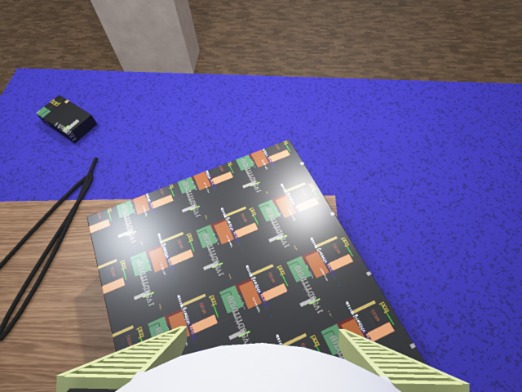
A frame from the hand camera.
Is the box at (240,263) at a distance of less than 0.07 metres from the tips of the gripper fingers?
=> No.
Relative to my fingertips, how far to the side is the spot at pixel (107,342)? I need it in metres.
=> Left by 0.161 metres.
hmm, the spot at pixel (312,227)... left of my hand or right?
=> Right.
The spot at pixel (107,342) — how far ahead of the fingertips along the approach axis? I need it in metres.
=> 0.229 metres.
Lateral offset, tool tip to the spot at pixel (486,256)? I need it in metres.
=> Right by 0.243 metres.
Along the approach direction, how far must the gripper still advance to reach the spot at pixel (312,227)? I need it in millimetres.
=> 178 millimetres.
